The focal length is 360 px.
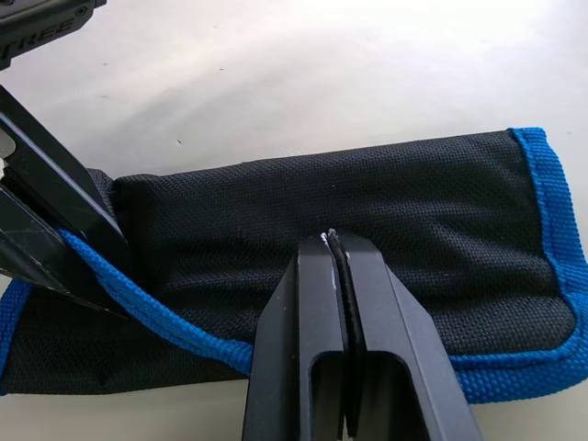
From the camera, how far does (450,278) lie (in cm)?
9.7

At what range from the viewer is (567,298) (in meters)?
0.09

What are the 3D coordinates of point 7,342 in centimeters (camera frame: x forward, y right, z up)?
(10.2, -8.3, -3.6)

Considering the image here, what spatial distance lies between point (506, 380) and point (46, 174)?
0.415 feet

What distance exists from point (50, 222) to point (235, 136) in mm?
68

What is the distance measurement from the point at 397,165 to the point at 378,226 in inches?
0.86

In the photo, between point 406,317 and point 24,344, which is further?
point 24,344

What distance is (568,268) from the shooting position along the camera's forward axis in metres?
0.10

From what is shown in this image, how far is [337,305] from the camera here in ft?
0.21

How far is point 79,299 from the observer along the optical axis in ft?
0.32

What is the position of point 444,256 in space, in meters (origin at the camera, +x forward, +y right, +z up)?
(0.100, 0.042, -0.011)

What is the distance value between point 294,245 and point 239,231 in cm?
1.7

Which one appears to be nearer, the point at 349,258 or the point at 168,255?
the point at 349,258

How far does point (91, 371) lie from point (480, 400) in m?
0.10

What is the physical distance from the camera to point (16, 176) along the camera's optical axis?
95 mm

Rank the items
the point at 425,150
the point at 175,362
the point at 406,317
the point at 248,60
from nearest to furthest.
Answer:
1. the point at 406,317
2. the point at 175,362
3. the point at 425,150
4. the point at 248,60

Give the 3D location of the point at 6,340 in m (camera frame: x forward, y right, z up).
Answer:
(0.102, -0.083, -0.035)

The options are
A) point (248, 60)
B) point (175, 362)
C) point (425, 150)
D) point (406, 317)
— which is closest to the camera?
point (406, 317)

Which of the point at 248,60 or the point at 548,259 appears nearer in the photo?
the point at 548,259

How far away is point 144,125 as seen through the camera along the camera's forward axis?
0.14 meters

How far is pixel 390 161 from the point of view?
0.12 meters

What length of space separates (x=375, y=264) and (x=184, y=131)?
0.322 feet

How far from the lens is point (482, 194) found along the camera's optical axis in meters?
0.11
